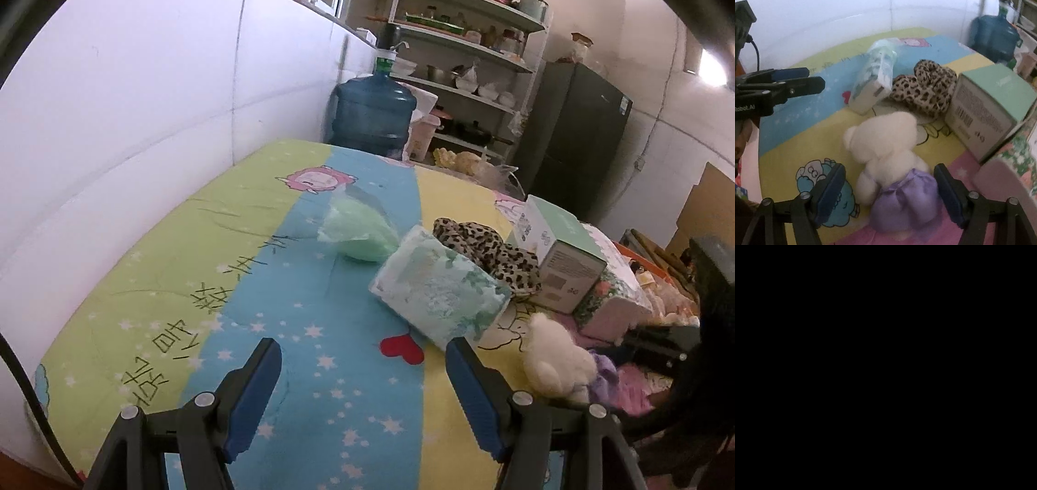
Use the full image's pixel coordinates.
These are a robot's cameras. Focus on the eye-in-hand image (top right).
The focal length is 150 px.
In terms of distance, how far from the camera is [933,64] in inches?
7.45

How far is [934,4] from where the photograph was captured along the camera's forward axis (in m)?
0.40

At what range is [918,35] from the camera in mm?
352

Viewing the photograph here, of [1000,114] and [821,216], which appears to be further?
[1000,114]

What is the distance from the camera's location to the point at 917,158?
107 mm

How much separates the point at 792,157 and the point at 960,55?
0.36 m

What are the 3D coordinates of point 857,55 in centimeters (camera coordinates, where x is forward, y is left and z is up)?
(28.0, 6.1, 14.0)

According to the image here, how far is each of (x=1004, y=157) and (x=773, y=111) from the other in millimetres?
174

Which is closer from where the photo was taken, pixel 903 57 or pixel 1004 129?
pixel 1004 129

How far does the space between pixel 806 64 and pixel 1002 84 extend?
357 mm

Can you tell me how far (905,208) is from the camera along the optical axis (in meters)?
0.08

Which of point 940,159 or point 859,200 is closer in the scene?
point 859,200

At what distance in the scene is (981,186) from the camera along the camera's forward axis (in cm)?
9.8

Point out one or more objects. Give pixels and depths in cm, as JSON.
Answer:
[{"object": "white teddy bear", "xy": [887, 147], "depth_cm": 10.5}]

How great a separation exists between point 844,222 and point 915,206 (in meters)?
0.07

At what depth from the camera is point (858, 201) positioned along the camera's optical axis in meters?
0.11

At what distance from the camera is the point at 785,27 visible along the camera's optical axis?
233mm

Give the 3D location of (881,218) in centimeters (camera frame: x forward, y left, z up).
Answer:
(8.3, 0.4, -6.4)
